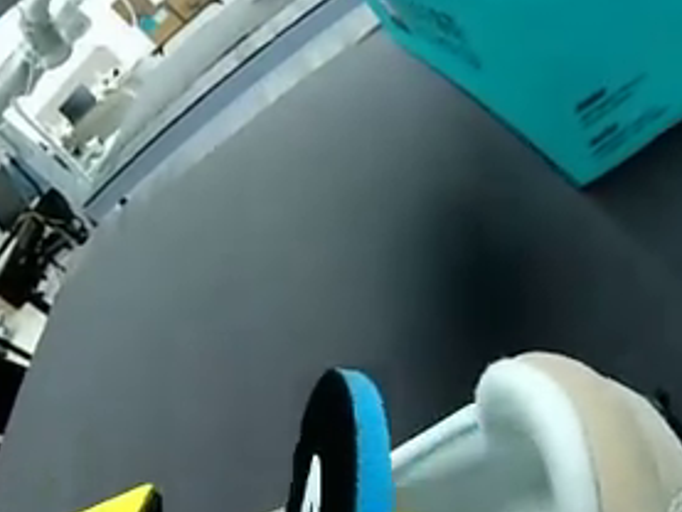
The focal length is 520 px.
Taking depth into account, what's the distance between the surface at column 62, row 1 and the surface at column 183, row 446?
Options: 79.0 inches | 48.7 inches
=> 79.0 inches
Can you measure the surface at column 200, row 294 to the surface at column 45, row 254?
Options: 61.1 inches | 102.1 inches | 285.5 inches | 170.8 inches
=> 170.8 inches
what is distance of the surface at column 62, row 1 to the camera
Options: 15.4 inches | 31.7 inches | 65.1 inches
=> 65.1 inches
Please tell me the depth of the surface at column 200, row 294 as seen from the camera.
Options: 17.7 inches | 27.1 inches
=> 17.7 inches
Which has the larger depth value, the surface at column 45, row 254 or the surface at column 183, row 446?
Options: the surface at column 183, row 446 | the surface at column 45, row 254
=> the surface at column 45, row 254
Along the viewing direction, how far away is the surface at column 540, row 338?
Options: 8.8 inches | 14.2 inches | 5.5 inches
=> 8.8 inches
